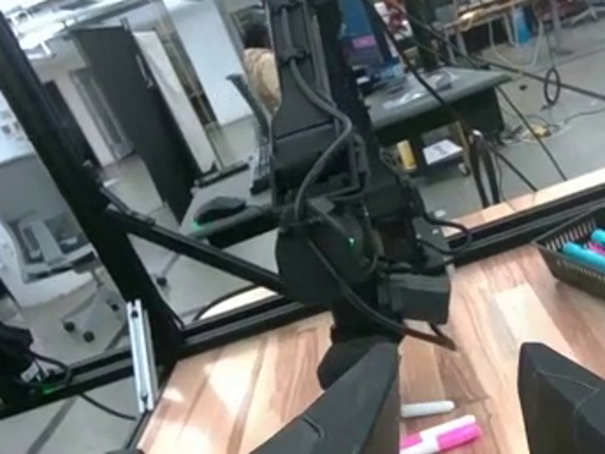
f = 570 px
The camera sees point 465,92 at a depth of 1222 millimeters.
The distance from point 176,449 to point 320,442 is 633 millimeters.
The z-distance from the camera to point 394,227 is 751 millimeters.
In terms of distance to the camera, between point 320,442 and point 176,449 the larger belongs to point 176,449.
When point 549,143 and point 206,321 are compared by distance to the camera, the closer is point 206,321.
